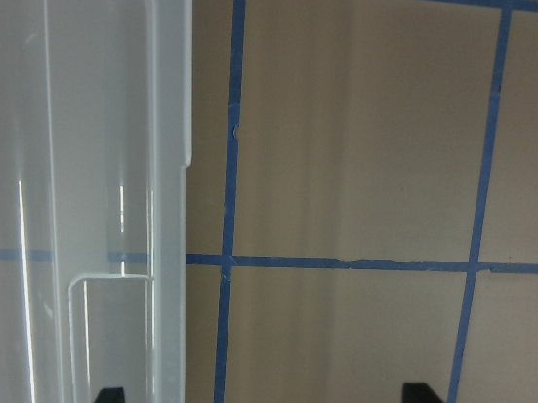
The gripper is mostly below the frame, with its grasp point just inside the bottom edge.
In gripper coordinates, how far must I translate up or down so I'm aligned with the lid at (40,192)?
For the arm to point straight at the lid at (40,192), its up/down shift in gripper coordinates is 66 millimetres up.
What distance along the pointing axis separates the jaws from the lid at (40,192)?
The lid at (40,192) lies ahead of the gripper tips, along the gripper axis, by 235 millimetres.
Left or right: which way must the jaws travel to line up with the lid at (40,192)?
To grasp the lid at (40,192), the jaws have to slide left.
